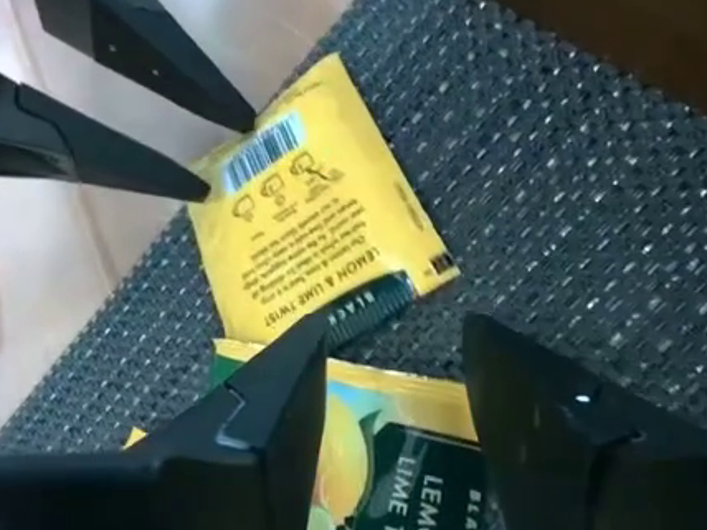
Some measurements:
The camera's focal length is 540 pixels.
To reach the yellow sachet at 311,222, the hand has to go left.
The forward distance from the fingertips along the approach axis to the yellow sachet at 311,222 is 4.2cm.
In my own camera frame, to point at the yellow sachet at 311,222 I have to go up.
